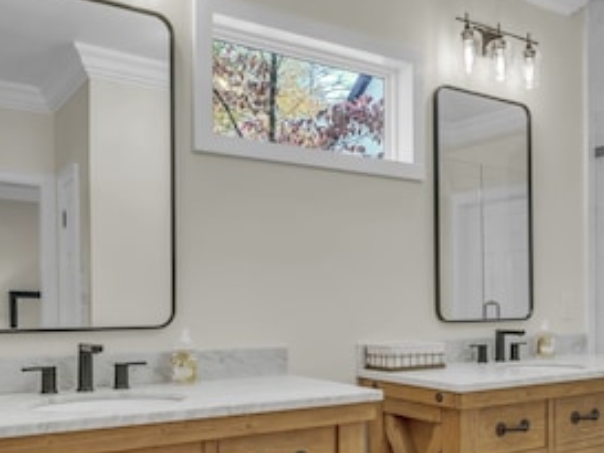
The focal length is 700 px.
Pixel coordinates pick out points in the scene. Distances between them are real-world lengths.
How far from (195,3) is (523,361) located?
1948mm

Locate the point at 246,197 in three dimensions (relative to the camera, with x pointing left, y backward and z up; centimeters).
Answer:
(19, -246, 9)

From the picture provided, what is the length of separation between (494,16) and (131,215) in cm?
192

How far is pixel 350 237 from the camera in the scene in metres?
2.67

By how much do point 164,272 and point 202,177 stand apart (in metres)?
0.35

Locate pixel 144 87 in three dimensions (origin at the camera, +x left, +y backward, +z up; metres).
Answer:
(0.49, -2.31, 0.43)

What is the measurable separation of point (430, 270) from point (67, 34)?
1.58 meters

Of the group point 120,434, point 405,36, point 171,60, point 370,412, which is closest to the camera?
point 120,434

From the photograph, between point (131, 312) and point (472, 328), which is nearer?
point (131, 312)

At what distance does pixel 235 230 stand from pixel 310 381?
0.58 metres

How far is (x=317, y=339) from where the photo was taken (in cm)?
255

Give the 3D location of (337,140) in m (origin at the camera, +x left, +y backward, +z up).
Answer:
(-0.14, -2.77, 0.32)

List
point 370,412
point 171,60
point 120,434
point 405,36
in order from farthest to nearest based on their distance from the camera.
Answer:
point 405,36
point 171,60
point 370,412
point 120,434

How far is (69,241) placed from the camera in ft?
7.03

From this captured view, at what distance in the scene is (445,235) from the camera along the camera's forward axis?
115 inches

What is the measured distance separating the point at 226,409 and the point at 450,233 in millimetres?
1542

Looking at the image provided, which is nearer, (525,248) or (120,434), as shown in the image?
(120,434)

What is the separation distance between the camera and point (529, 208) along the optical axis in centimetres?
323

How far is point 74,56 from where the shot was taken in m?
2.21

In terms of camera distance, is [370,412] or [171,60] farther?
[171,60]

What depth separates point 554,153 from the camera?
3363 millimetres

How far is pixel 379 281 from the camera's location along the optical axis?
2721mm

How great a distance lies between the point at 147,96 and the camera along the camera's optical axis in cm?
231
